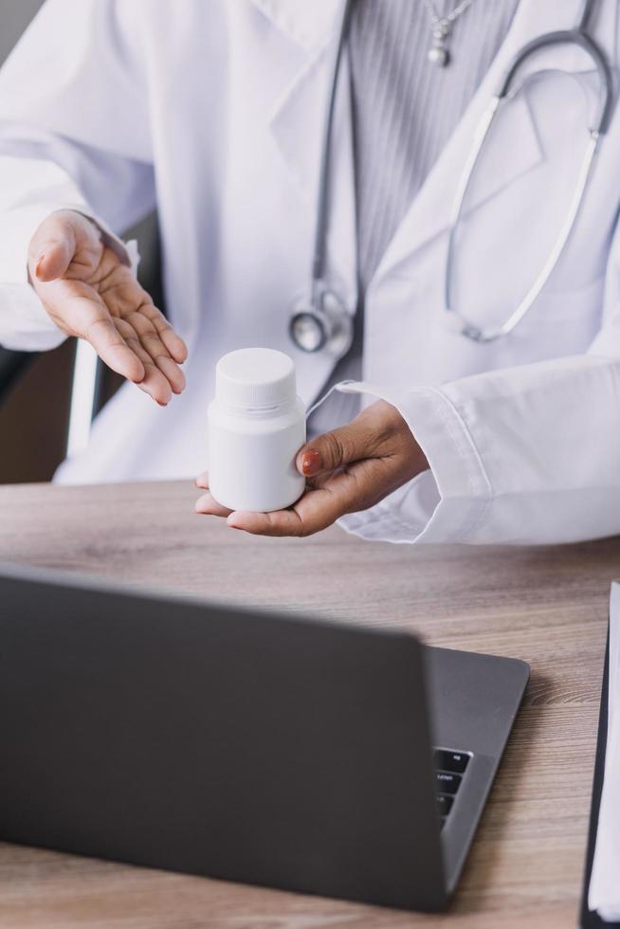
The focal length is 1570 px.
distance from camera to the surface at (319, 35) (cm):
115.8
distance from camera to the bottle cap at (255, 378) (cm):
79.9
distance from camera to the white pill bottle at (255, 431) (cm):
80.9
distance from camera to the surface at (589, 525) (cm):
95.8
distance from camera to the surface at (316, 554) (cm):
95.8
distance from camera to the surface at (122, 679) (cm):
65.9
